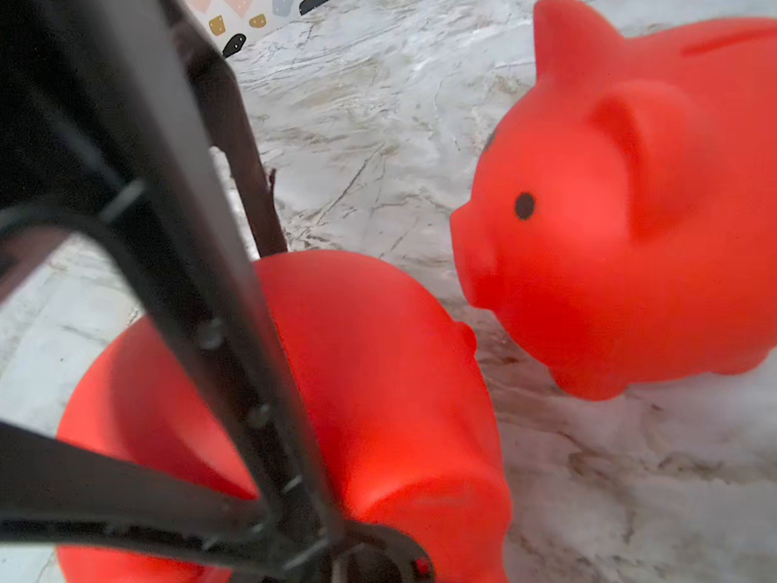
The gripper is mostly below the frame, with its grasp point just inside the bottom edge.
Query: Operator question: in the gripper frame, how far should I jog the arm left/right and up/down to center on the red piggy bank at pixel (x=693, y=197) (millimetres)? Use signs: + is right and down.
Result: [82, -69]
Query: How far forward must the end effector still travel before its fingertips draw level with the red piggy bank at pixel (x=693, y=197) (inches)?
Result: 1.5
